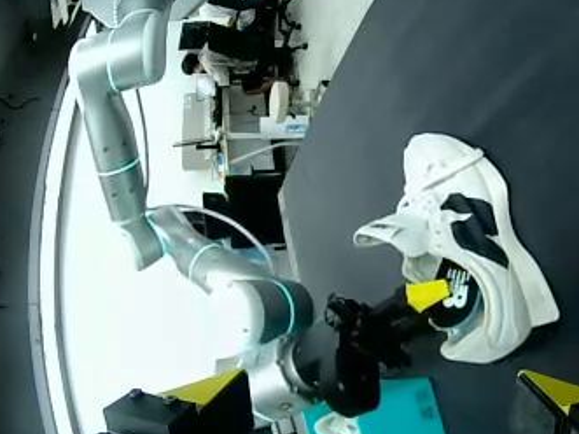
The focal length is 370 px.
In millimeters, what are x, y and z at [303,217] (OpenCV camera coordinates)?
(40, 3, 1072)

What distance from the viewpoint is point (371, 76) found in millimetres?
632

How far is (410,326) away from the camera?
34.8 cm

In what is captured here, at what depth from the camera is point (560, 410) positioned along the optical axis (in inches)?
2.26

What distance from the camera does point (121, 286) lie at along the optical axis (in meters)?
3.200

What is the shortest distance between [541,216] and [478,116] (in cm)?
14.8

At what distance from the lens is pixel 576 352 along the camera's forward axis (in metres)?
0.262

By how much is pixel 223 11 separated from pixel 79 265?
2909 mm

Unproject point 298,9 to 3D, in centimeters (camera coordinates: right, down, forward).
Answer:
(-2.7, -228.7, 366.0)

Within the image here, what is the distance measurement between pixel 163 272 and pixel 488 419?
10.750ft

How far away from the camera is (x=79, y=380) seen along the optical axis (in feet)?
9.203

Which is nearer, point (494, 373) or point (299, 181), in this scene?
point (494, 373)

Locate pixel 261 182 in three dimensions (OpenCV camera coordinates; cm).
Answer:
(-17.5, -20.7, 226.1)

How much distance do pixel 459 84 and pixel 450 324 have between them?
297 millimetres

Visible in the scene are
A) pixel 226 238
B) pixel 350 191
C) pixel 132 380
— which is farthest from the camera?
pixel 132 380

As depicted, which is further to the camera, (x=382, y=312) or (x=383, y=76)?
(x=383, y=76)

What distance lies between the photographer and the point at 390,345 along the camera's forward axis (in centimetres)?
36.5

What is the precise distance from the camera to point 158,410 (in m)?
0.070

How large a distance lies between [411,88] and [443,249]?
0.981ft

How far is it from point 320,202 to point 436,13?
1.820 feet

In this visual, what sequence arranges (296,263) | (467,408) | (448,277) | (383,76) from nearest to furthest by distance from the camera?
1. (448,277)
2. (467,408)
3. (383,76)
4. (296,263)

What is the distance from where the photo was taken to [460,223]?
331mm

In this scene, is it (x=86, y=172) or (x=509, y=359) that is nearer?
(x=509, y=359)
